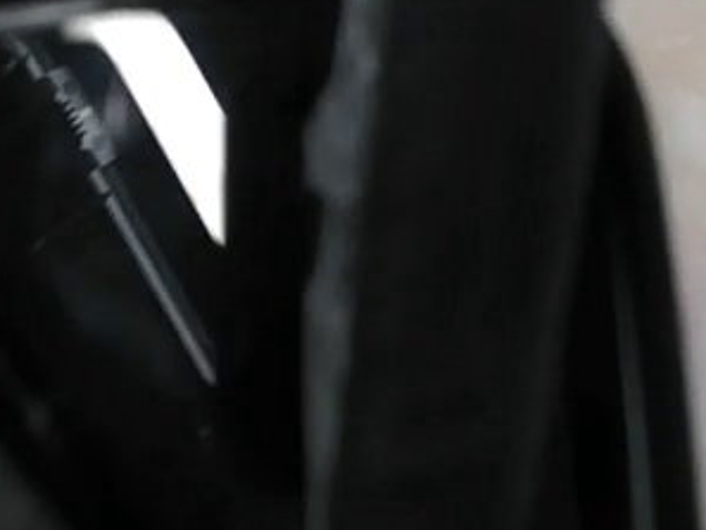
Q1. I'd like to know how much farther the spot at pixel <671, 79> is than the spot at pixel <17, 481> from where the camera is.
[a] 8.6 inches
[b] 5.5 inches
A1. a

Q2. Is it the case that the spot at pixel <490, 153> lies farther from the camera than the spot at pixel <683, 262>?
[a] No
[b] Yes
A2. a

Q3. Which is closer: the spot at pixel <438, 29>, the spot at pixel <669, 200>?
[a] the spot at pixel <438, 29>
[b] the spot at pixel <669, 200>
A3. a

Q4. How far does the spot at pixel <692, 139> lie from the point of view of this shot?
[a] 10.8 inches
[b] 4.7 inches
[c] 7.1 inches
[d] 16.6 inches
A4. a

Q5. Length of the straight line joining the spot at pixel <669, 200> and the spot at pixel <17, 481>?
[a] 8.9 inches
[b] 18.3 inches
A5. a

